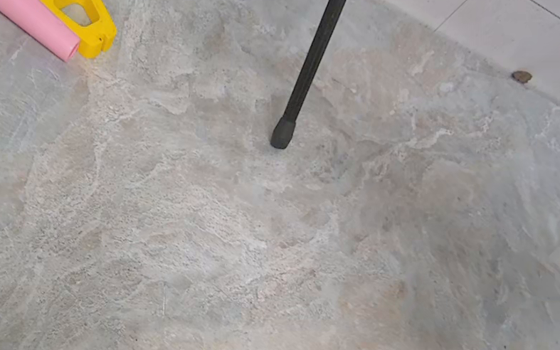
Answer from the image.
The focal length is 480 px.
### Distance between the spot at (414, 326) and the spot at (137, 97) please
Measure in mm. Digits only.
310

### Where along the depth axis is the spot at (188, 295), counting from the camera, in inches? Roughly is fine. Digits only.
13

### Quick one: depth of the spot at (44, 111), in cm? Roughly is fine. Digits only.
34

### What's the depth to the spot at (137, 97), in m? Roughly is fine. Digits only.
0.40

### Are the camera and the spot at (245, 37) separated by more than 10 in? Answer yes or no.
Yes

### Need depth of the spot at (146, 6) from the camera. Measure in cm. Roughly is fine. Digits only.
45

